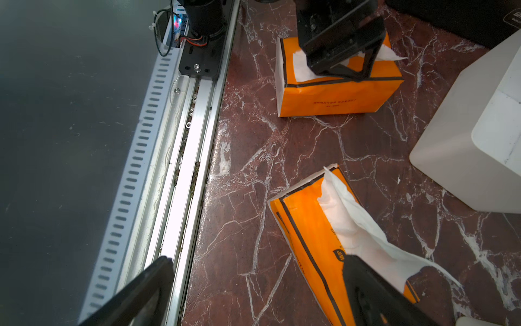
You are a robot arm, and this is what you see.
Where does the tissue box @ <326, 95> sit, left or right, with respect to the gripper?
Answer: right
Advance the TCP 4 centimeters along its approach direction: would it remain short of the white tissue @ <362, 238>?
Answer: yes
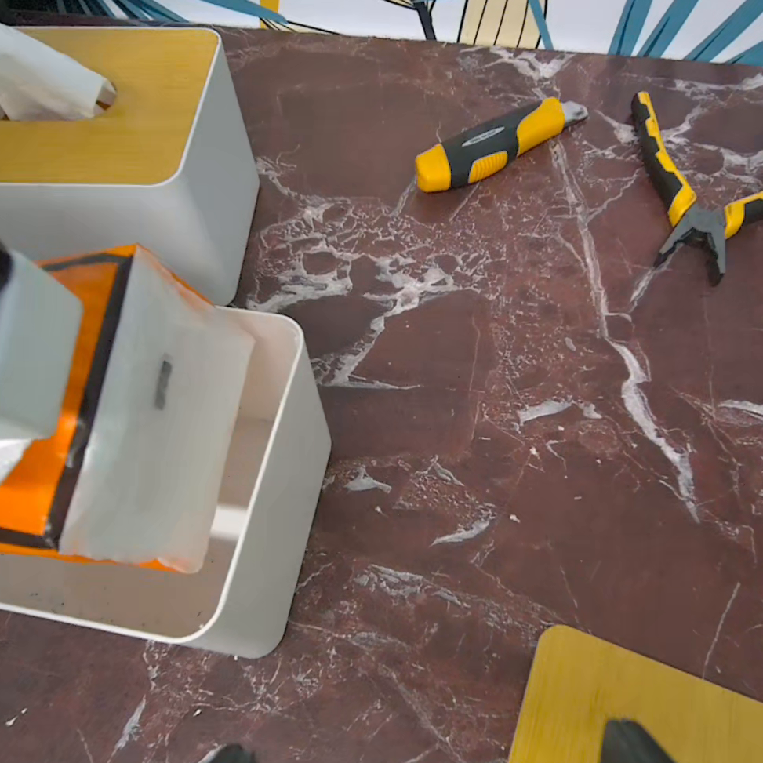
Where does the tissue box @ <144, 175> sit, left or right, with respect to the gripper?
Answer: left
Advance the TCP 9.6 centimeters along its approach direction: would it remain short of the tissue box @ <144, 175>?
Answer: yes
